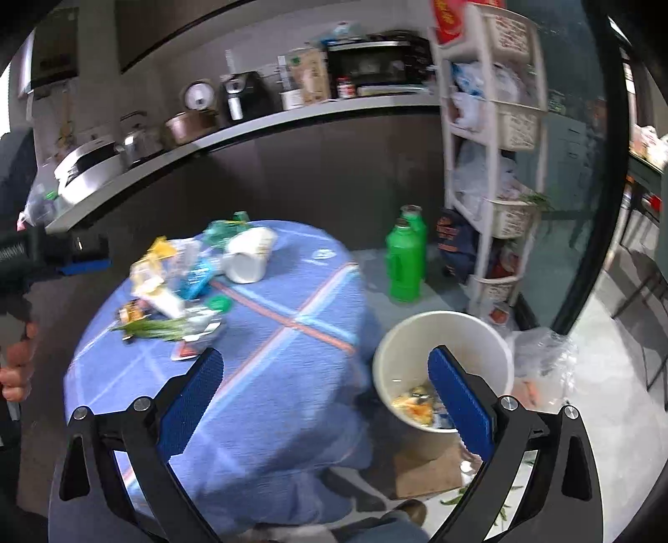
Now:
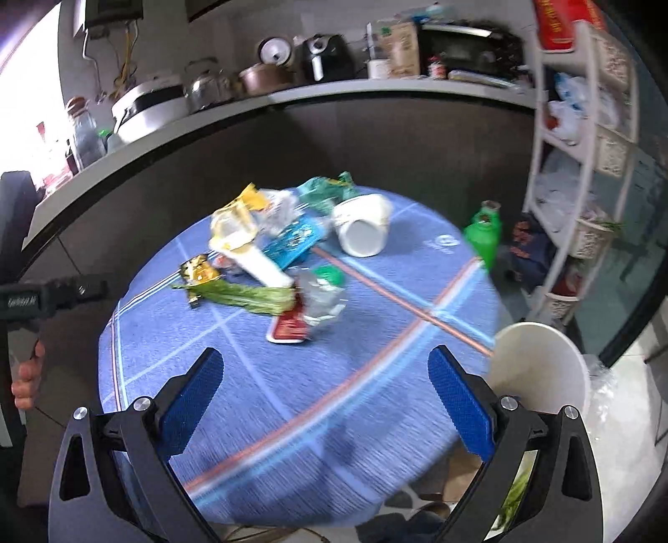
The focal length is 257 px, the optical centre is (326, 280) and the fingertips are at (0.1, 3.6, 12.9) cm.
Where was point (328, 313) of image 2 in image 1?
[204, 331]
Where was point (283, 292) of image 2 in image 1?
[181, 321]
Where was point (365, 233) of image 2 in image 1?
[245, 263]
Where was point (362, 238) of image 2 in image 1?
[244, 267]
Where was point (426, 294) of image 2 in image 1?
[293, 305]
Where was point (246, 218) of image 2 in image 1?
[157, 266]
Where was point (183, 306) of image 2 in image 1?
[121, 344]
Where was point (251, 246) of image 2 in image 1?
[163, 288]
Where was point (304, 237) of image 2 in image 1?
[203, 275]
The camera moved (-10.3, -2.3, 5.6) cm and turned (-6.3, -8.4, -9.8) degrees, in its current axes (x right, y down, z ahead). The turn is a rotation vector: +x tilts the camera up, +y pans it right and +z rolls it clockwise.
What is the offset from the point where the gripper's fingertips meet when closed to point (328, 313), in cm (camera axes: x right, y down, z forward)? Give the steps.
Match in image 1: (204, 331)
Lens distortion: too large to triangulate
Depth by eye ~ 22.0 cm
Right of the camera = (x - centre x) * depth / focal length = (328 - 326) * 22.0 / 257 = 0.2 cm
Down from the camera = (y - centre y) * depth / focal length = (313 - 280) * 22.0 / 257 = 2.8 cm
From the fingertips = (right, down, depth) - fingertips = (0.2, 2.8, 22.0) - (0.1, 3.6, 12.9) = (0.1, -0.8, 9.1) cm
If I closed now, would that point be between the fingertips? no
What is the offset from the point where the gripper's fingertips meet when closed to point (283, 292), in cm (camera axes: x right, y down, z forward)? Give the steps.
Match in image 1: (181, 321)
Lens distortion: too large to triangulate
Depth by eye ~ 27.0 cm
Right of the camera = (x - centre x) * depth / focal length = (283 - 326) * 27.0 / 257 = -4.5 cm
Down from the camera = (y - centre y) * depth / focal length = (292 - 280) * 27.0 / 257 = 1.3 cm
From the fingertips = (right, down, depth) - fingertips = (-4.5, 1.3, 27.0) - (0.1, 3.6, 12.9) = (-4.6, -2.3, 14.1) cm
If I closed now, would that point be between the fingertips? no
